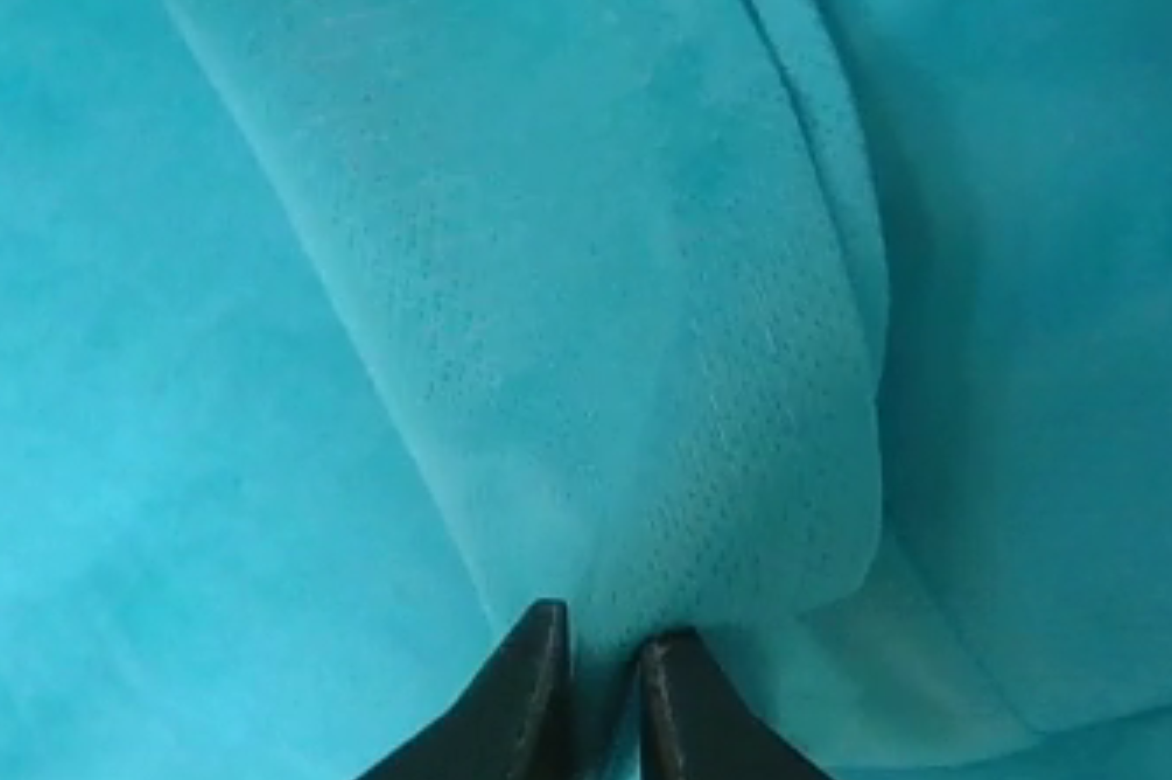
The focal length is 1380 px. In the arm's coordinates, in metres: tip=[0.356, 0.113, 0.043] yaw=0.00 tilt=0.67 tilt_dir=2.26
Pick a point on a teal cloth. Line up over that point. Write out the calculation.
Teal cloth: pixel (865, 141)
Spot straight below the gripper: (600, 629)
Gap right in the picture ≈ 0.019 m
Gap up in the picture ≈ 0.050 m
Picture right, in the arm's axes = (cos(yaw), sin(yaw)) = (cos(0.00), sin(0.00)) = (1.000, 0.000)
Picture up, in the arm's axes = (-sin(yaw), cos(yaw)) = (0.000, 1.000)
Move = gap right · picture right + gap up · picture up = 0.019 · (1.000, 0.000) + 0.050 · (0.000, 1.000) = (0.019, 0.050) m
New position = tip + move = (0.356, 0.113) + (0.019, 0.050) = (0.375, 0.163) m
Length of the move = √(0.019² + 0.050²) = 0.053 m
Already lined up (within 0.02 m)? 0.053 ≥ 0.02, so no
